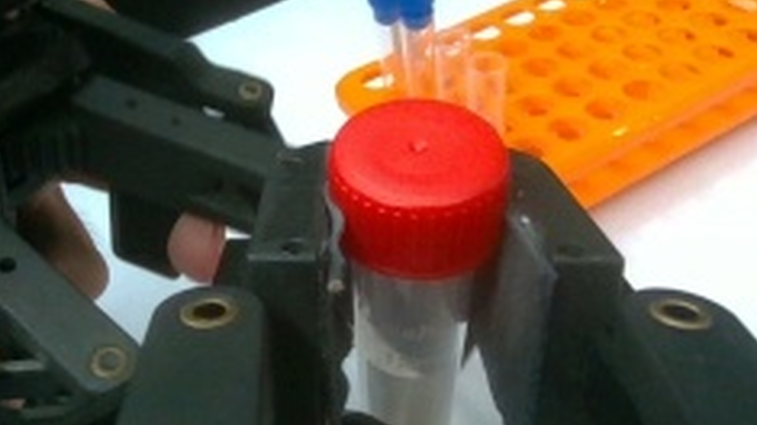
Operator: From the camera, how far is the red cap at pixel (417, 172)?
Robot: 8.6 centimeters
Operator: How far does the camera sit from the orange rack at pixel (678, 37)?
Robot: 34.9 centimeters
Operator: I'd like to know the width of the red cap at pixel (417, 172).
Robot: 2.2 centimeters
